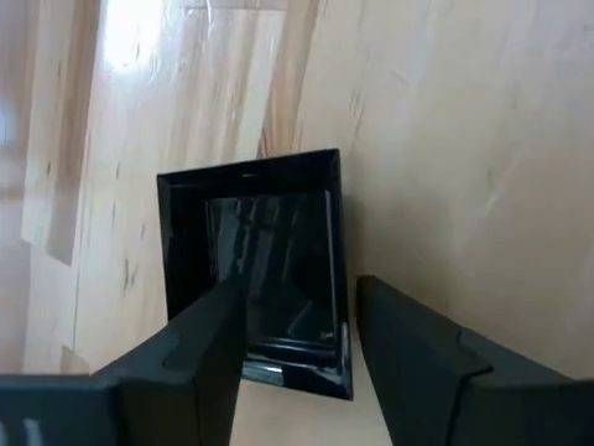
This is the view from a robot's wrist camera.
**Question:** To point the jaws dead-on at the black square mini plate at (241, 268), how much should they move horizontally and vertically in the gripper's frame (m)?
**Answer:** 0.018 m to the left; 0.005 m up

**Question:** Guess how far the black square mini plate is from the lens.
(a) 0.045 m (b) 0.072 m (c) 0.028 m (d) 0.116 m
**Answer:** (d)

